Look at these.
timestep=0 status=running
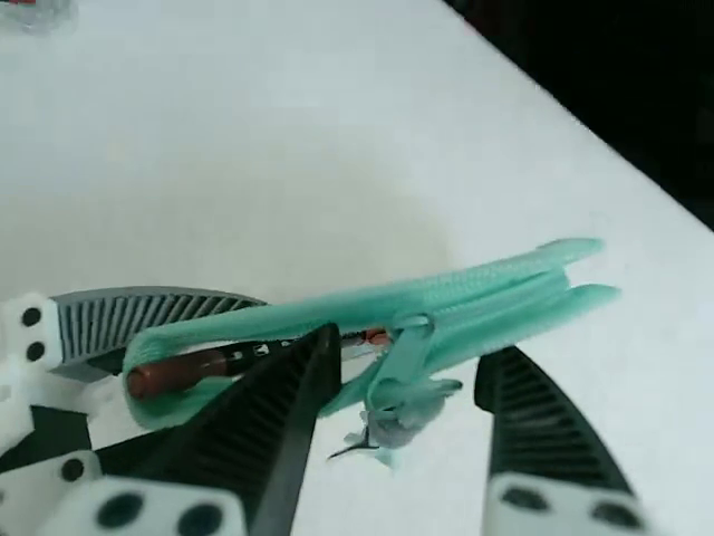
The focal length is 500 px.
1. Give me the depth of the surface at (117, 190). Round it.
38 cm
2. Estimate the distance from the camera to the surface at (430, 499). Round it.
35 cm
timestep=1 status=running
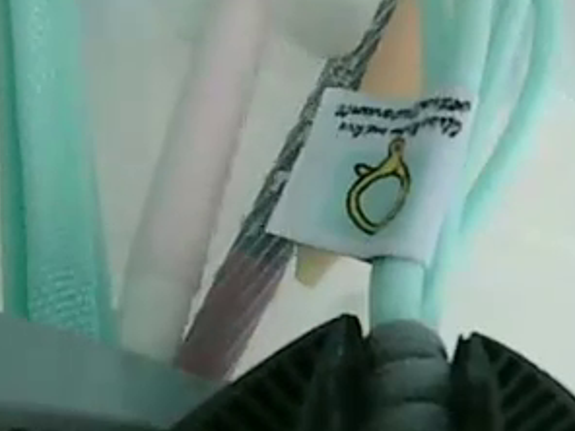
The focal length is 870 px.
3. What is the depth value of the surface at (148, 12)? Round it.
23 cm
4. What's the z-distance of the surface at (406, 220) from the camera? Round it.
14 cm
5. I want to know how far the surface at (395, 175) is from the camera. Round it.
15 cm
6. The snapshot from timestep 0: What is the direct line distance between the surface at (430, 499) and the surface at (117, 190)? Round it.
32 cm
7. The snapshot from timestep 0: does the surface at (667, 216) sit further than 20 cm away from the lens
yes
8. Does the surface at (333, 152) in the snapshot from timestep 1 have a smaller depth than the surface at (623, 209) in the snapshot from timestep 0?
yes
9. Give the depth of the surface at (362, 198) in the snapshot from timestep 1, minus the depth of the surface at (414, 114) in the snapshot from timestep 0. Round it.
-29 cm
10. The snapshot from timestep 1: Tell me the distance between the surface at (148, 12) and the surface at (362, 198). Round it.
10 cm
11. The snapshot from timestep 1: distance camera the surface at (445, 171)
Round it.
14 cm
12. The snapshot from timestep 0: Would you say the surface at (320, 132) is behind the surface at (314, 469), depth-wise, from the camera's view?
yes
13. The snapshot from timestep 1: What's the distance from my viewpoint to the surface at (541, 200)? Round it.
24 cm
